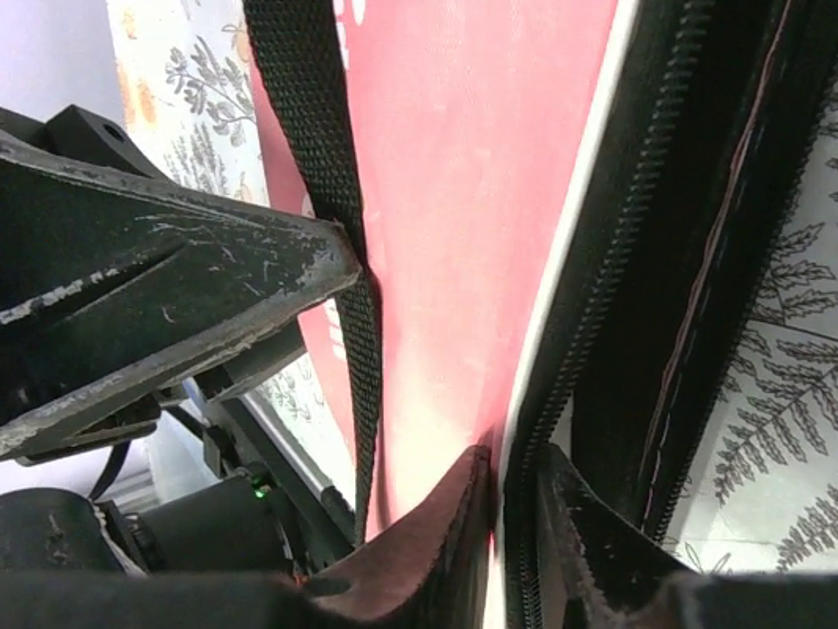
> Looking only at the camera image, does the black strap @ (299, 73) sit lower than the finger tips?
no
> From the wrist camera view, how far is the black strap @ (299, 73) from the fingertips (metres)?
0.094
